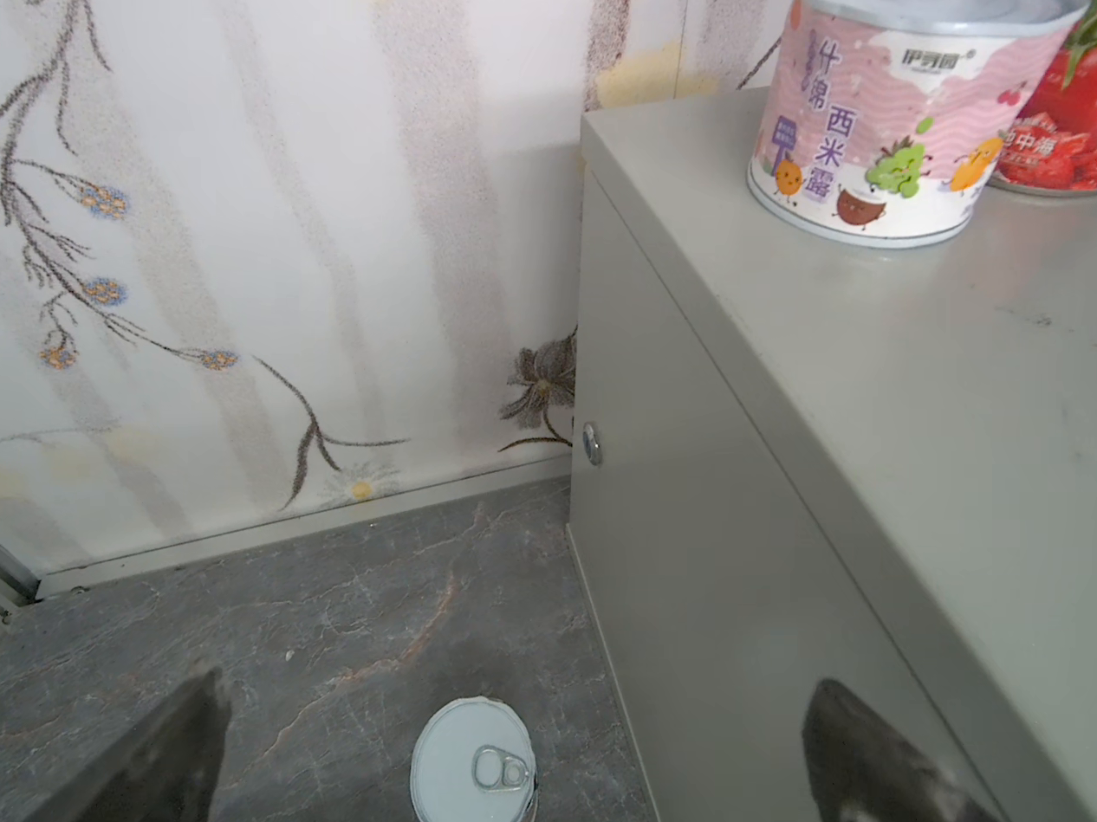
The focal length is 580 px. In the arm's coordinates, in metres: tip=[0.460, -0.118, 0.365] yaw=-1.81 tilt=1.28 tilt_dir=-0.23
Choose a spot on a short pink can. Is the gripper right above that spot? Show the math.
Short pink can: pixel (923, 36)
Spot straight below the gripper: (509, 721)
Error right in the picture: about 0.111 m
Error up in the picture: about 0.129 m
Picture right, in the arm's axes = (cos(yaw), sin(yaw)) = (cos(-1.81), sin(-1.81)) = (-0.237, -0.972)
Picture up, in the arm's axes = (-sin(yaw), cos(yaw)) = (0.972, -0.237)
Move = error right * picture right + error up * picture up = 0.111 * (-0.237, -0.972) + 0.129 * (0.972, -0.237) = (0.099, -0.138) m
Goal = tip + move = (0.460, -0.118) + (0.099, -0.138) = (0.559, -0.256) m
Length of the move = sqrt(0.099^2 + (-0.138)^2) = 0.170 m
Lined up (within 0.02 m)? 0.170 >= 0.02, so no
